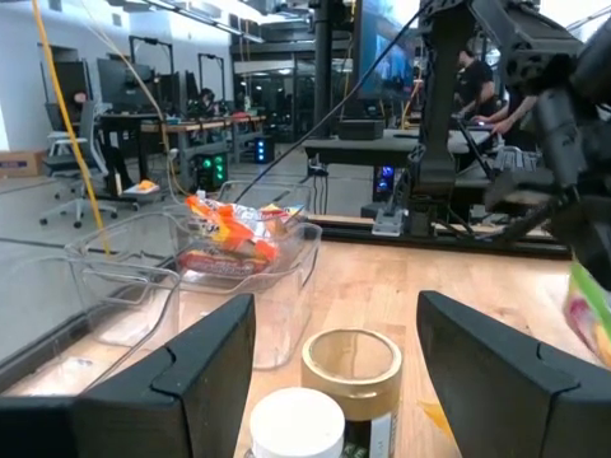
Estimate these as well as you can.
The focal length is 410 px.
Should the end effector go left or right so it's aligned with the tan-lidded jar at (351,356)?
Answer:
Right.
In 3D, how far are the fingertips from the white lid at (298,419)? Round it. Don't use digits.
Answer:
Eleven centimetres.
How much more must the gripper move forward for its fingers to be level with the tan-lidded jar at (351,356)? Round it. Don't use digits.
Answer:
Eleven centimetres.
